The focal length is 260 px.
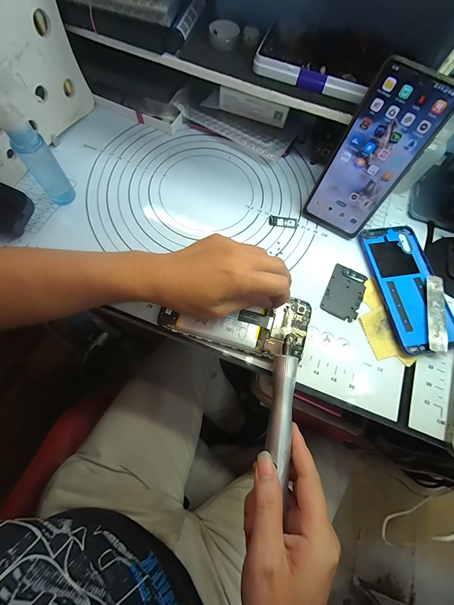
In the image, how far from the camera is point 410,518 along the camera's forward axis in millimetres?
904

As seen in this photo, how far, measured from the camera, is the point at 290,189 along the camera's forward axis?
0.366 m

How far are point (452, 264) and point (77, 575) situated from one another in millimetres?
525

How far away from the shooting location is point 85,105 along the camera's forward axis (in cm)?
36.5

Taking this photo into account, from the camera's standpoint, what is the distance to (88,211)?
0.324 meters

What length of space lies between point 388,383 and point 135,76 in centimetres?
52.8

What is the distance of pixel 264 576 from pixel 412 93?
1.338ft

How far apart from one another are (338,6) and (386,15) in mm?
51

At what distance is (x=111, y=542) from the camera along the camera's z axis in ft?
0.982

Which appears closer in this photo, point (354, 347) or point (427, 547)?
point (354, 347)

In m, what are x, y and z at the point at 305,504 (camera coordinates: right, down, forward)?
(0.062, 0.160, 0.207)

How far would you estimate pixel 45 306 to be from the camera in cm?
24.8

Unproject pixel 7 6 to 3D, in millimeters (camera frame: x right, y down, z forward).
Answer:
(-203, -273, 242)

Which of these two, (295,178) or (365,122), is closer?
(365,122)

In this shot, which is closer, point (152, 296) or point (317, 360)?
point (152, 296)

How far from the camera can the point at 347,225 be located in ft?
1.084

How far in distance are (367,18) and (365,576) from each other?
52.26 inches

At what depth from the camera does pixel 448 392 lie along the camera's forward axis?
28.8cm

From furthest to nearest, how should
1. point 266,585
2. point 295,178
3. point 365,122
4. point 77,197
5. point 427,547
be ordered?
point 427,547 > point 295,178 > point 77,197 > point 365,122 > point 266,585

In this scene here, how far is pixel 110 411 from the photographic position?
19.06 inches

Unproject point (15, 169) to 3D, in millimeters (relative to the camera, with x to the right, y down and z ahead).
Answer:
(-258, -162, 321)

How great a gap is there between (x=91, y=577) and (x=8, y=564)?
77mm

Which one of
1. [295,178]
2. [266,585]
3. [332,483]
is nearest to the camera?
[266,585]
